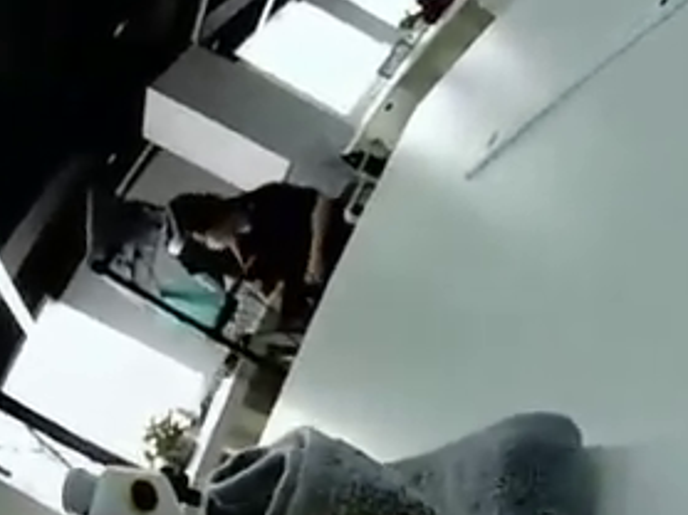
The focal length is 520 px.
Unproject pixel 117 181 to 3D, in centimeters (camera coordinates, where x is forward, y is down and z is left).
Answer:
(472.0, -81.0, 219.0)

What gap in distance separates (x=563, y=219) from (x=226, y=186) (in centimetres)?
486.2

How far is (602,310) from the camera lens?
17.9 cm

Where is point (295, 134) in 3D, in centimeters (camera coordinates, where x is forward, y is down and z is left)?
(441.5, -105.9, 42.9)

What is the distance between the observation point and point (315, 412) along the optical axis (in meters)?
0.507

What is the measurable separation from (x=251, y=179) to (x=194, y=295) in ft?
9.208

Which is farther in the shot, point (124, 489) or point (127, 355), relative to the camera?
point (127, 355)

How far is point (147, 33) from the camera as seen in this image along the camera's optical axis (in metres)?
3.786

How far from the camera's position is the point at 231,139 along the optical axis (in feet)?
14.242

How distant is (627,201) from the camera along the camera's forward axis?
20.3 cm

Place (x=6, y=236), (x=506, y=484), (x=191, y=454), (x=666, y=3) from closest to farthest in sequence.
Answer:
(x=506, y=484) < (x=666, y=3) < (x=191, y=454) < (x=6, y=236)

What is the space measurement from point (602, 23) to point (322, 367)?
1.499ft

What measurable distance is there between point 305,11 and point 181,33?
191.6 cm

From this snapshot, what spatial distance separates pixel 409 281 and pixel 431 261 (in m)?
0.036

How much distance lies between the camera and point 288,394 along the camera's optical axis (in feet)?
2.295

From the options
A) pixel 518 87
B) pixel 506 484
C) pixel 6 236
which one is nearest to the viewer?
pixel 506 484

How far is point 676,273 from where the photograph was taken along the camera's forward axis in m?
0.151

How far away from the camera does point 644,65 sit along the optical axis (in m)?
0.256

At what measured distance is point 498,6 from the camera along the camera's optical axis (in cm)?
238.1

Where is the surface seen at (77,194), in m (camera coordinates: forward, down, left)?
(4.209, -0.660, 2.357)

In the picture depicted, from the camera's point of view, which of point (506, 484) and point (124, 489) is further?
point (124, 489)

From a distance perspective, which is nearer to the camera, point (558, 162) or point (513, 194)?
point (558, 162)

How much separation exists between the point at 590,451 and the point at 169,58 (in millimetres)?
4935
